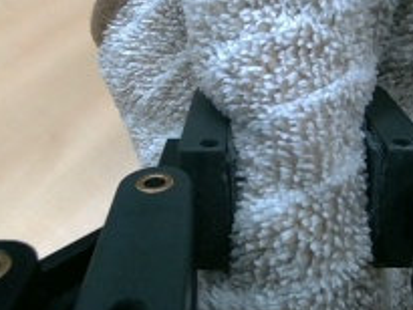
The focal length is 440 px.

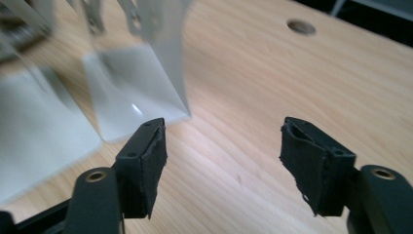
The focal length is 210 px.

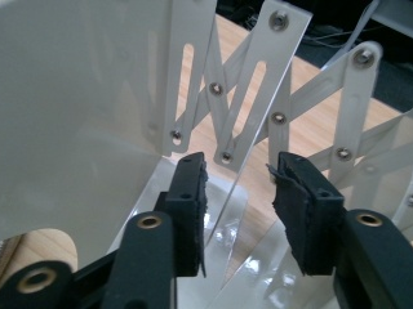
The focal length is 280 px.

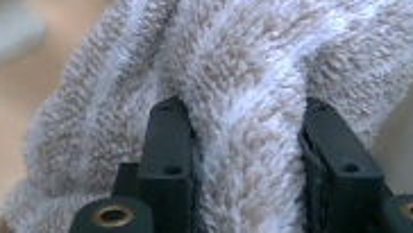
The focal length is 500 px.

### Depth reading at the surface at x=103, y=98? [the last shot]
9.9 cm

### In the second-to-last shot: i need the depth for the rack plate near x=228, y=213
23.6 cm

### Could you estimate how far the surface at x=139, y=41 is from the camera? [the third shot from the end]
28.2 cm

